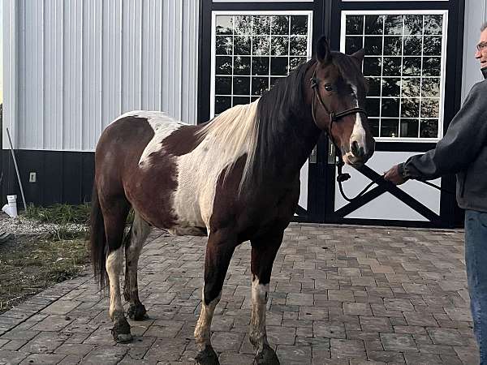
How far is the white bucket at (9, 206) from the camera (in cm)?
827.3
